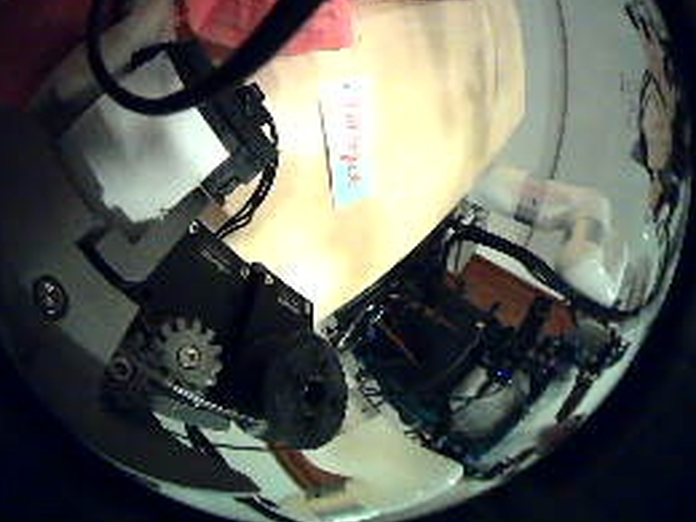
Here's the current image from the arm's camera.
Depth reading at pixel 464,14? I'd estimate 9.3 cm.
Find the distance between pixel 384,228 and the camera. Looks like 20.3 cm.
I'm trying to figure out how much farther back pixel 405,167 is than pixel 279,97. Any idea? 9.3 cm, approximately.
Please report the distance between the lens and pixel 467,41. The depth is 12.0 cm.
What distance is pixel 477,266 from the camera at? I'd estimate 148.3 cm.
